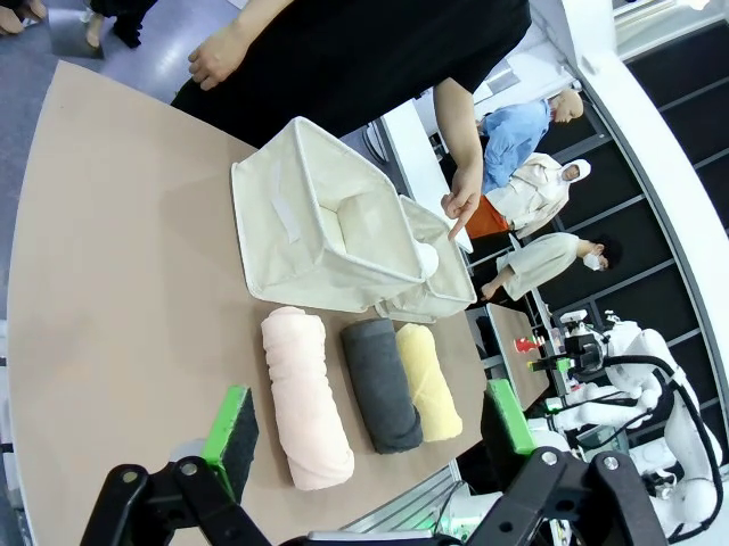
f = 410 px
**Tell me which of pixel [39, 267] and pixel [710, 149] sits nearer to the lens.
Options: pixel [710, 149] | pixel [39, 267]**
pixel [39, 267]

**Tell me which of pixel [461, 290] and pixel [158, 230] sits nearer to the lens.
Options: pixel [461, 290] | pixel [158, 230]**
pixel [158, 230]

**Tell me which of pixel [234, 465] and pixel [595, 209] sits nearer to the lens.
Options: pixel [595, 209] | pixel [234, 465]**
pixel [234, 465]

**From the camera, how far is pixel [212, 495]?
Options: 4.6 cm | 8.2 cm**
8.2 cm

**distance pixel [710, 149] and pixel [595, 209]
Options: 149.4 cm | 469.6 cm | 832.6 cm | 264.8 cm**
149.4 cm

**Distance between pixel [234, 465] and pixel [158, 230] please
Options: 18.2 cm | 38.9 cm | 12.5 cm | 26.6 cm**
38.9 cm

